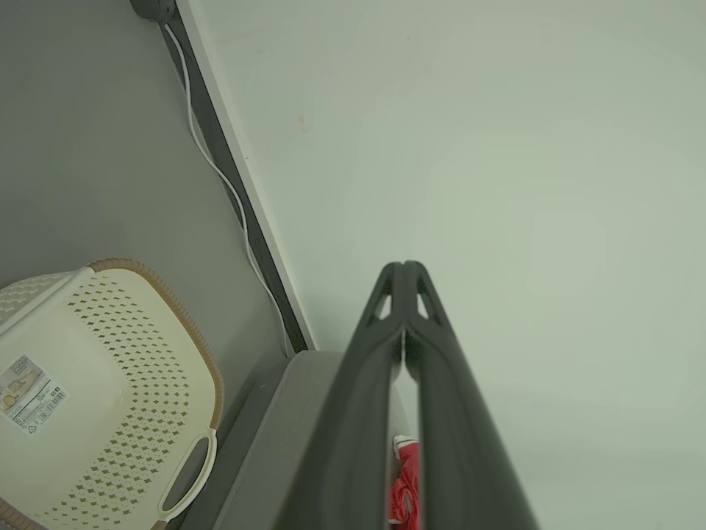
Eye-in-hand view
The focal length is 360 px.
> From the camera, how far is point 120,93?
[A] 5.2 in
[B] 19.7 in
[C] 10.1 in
B
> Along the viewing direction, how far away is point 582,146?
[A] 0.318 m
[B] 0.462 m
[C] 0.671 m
B
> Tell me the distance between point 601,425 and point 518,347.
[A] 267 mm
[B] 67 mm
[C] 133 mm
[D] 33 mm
A
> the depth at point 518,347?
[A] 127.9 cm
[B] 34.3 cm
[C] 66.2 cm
C
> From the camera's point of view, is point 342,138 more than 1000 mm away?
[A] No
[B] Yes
A
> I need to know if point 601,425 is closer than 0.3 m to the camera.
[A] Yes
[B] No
B
